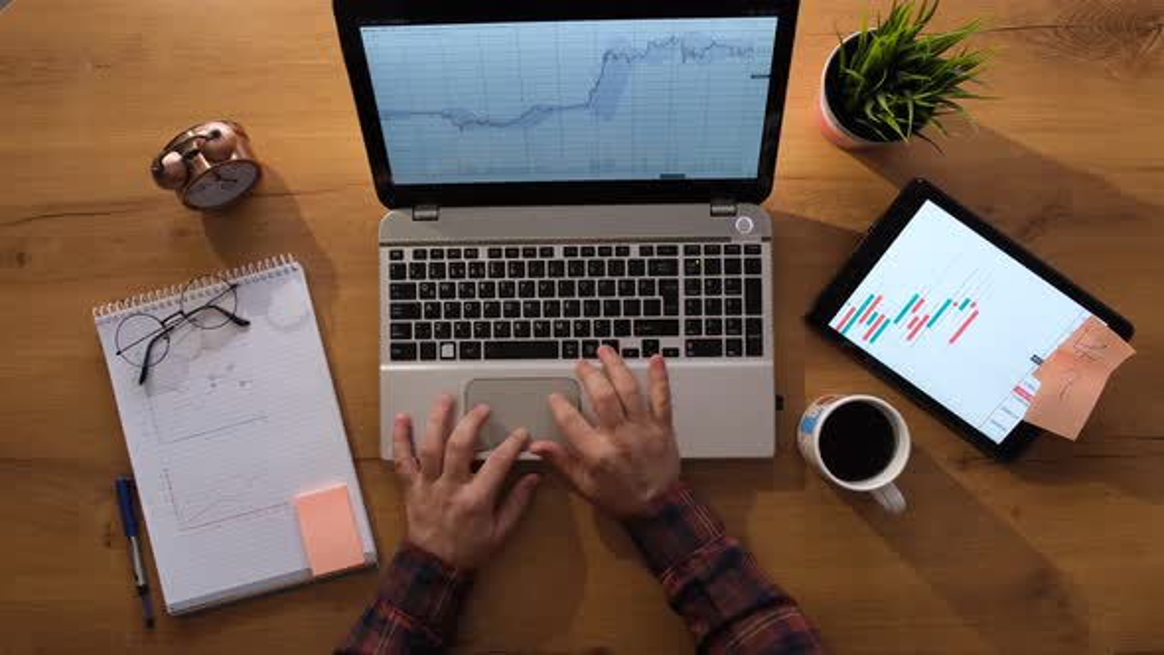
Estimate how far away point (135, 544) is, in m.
0.842
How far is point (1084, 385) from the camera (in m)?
0.815
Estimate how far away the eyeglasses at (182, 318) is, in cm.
86.5
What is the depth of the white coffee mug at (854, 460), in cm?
77.3
